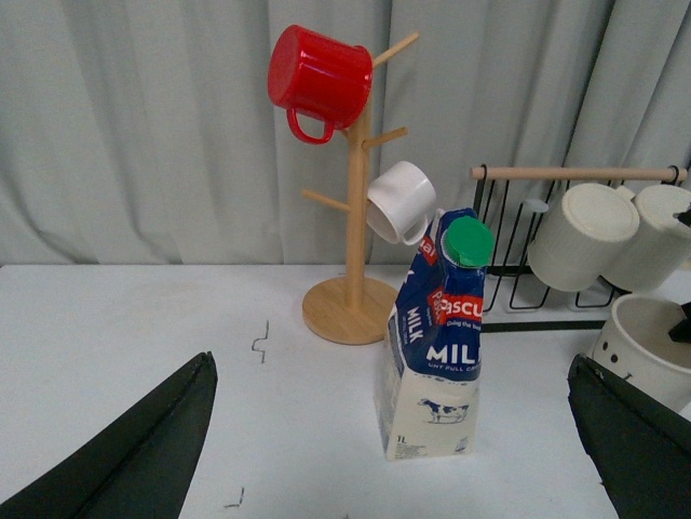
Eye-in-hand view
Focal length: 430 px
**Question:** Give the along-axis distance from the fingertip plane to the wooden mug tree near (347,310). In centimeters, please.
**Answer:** The approach depth from the fingertips to the wooden mug tree near (347,310) is about 34.8 centimeters.

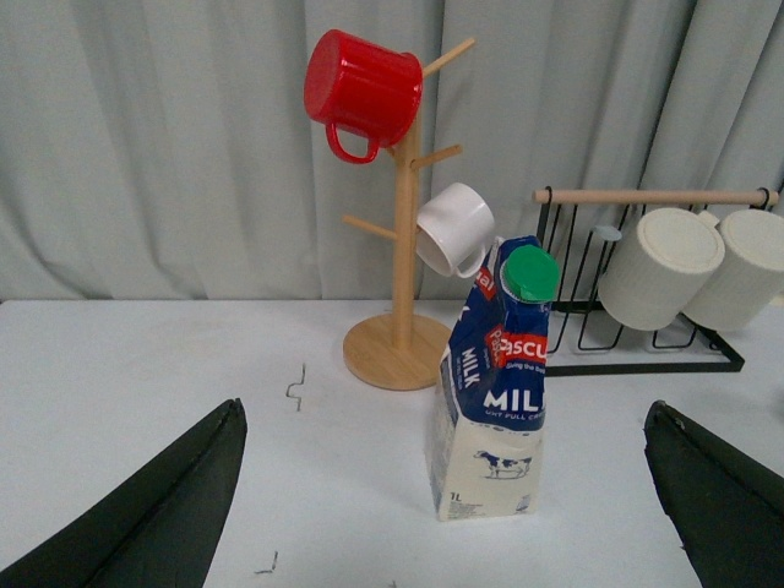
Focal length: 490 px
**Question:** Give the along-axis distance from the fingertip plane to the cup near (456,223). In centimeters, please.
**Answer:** The approach depth from the fingertips to the cup near (456,223) is about 36.2 centimeters.

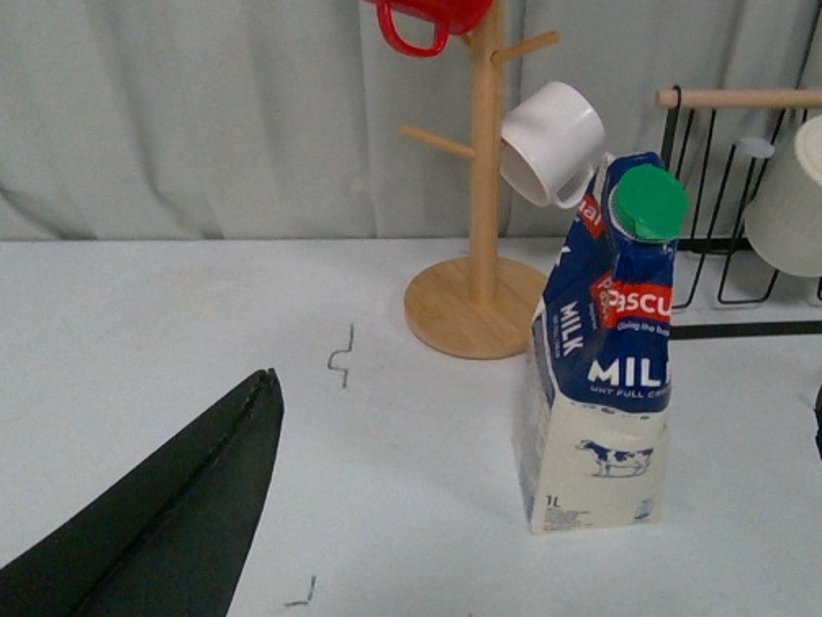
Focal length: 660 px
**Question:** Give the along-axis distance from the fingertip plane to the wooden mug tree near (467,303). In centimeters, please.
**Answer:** The approach depth from the fingertips to the wooden mug tree near (467,303) is about 35.4 centimeters.

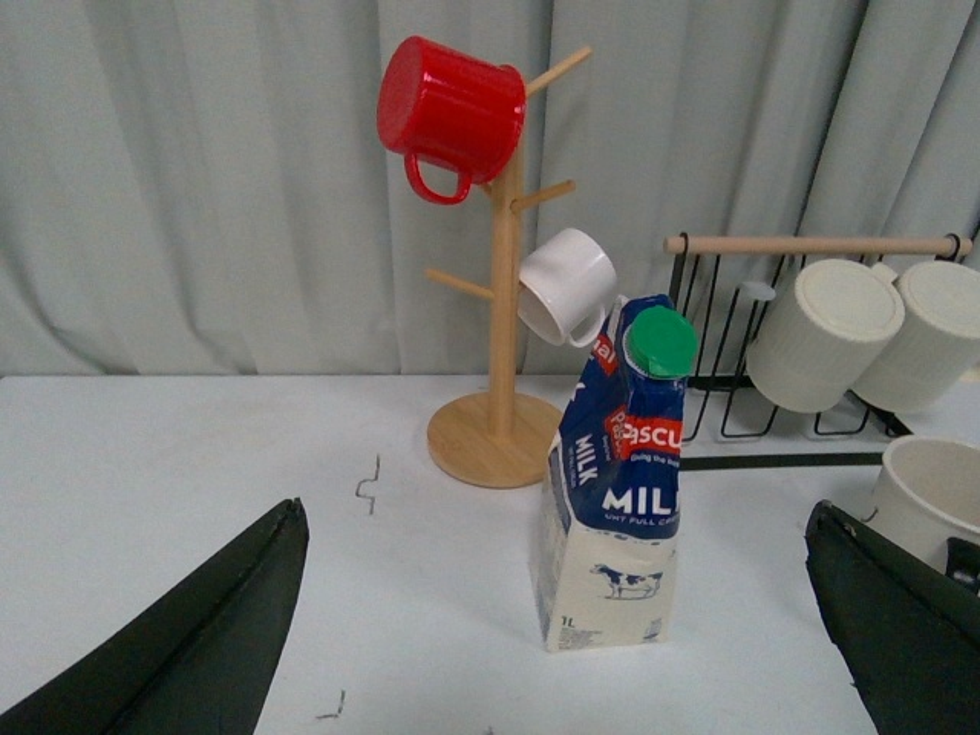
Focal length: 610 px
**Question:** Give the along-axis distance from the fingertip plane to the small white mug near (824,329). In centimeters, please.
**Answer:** The approach depth from the fingertips to the small white mug near (824,329) is about 30.0 centimeters.

